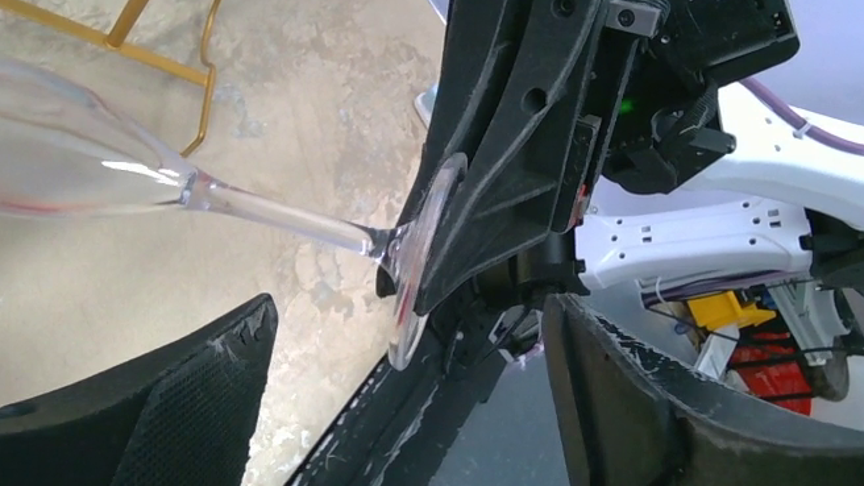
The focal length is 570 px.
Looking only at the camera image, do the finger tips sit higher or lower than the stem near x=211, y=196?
Lower
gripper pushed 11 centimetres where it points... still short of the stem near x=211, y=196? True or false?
False
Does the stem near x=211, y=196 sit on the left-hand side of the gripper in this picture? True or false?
True
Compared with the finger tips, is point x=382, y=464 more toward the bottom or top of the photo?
Bottom
